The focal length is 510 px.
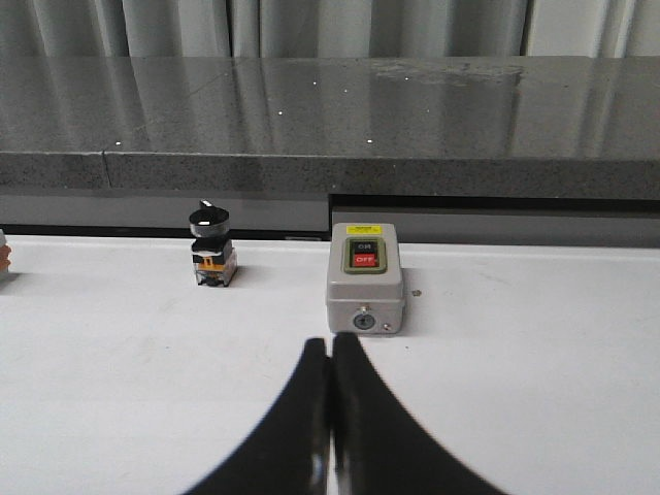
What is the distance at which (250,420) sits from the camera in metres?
0.330

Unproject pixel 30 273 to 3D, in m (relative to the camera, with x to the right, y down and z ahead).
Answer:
(-0.281, 0.036, 0.487)

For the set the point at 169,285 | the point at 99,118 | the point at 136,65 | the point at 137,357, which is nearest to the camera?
the point at 137,357

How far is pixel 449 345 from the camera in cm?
38.9

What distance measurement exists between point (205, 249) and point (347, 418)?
1.252 ft

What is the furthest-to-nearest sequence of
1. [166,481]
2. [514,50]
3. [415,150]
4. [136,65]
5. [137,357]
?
[514,50]
[136,65]
[415,150]
[137,357]
[166,481]

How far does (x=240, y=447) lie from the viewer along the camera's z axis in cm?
7.1

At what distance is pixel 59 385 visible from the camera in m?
0.358

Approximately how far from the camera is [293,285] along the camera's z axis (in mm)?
468

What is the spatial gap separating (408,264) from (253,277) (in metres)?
0.151

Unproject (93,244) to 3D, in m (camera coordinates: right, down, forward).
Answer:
(-0.246, 0.010, 0.538)

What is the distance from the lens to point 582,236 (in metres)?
0.519

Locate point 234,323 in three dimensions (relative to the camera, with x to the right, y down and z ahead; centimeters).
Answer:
(-7.6, 7.2, 41.9)

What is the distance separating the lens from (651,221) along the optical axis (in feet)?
1.659

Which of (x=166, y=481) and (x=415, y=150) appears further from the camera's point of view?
(x=415, y=150)

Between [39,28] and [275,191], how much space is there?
35.73 inches

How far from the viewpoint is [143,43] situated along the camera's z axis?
1.082m

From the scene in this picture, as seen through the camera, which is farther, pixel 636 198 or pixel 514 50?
pixel 514 50

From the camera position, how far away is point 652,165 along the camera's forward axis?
18.29 inches

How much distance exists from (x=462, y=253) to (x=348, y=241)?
146 millimetres

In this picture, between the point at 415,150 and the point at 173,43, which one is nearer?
the point at 415,150

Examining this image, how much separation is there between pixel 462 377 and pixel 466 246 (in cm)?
19.4

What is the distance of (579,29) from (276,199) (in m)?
0.802
